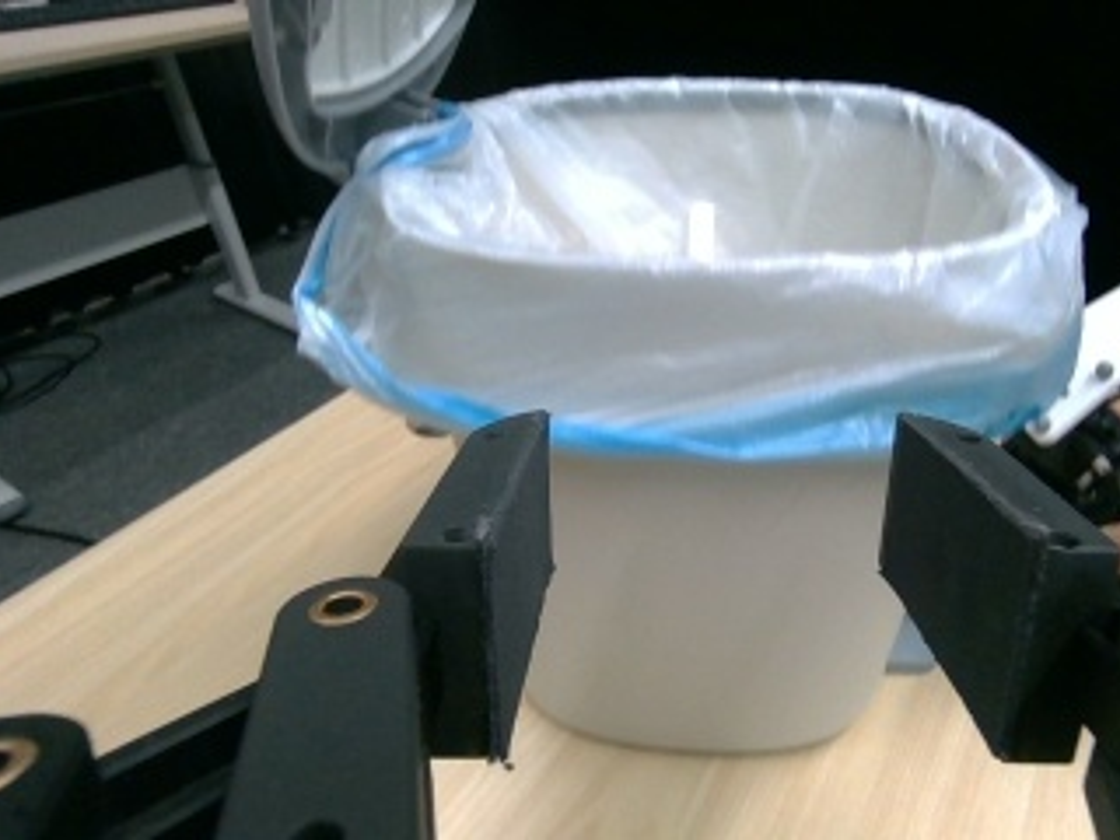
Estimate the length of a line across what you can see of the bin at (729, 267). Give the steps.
True span ~ 29.1 cm
Edges: (676, 746), (695, 78)
Span in the image = sqrt((695 - 676)**2 + (746 - 78)**2) = 668 px
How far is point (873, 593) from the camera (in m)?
0.279
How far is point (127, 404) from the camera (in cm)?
171.9
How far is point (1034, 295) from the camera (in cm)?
19.5
